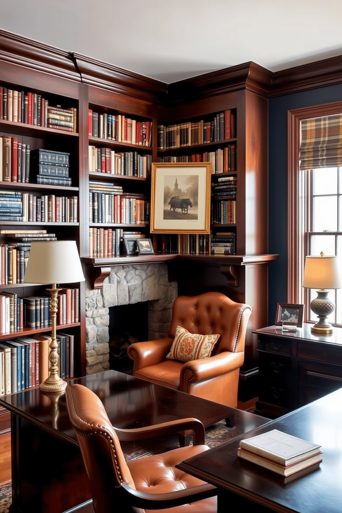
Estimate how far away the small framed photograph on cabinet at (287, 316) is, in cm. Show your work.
Opposite edges: (276, 313), (302, 315)
True span ≈ 22.0 cm
Span in pixels = √((302 − 276)² + (315 − 313)²) = 26 px
Focal length ≈ 470 px
Distance = focal length × true span / span in pixels = 470 × 22.0 / 26 = 397.7 cm
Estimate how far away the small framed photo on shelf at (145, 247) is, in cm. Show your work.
Opposite edges: (137, 246), (152, 246)
True span ≈ 14.9 cm
Span in pixels = 152 − 137 = 15 px
Distance = focal length × true span / span in pixels = 470 × 14.9 / 15 = 466.9 cm
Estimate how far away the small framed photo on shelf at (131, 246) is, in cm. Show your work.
Opposite edges: (130, 237), (130, 255)
True span ≈ 16.2 cm
Span in pixels = 255 − 237 = 18 px
Distance = focal length × true span / span in pixels = 470 × 16.2 / 18 = 423.0 cm
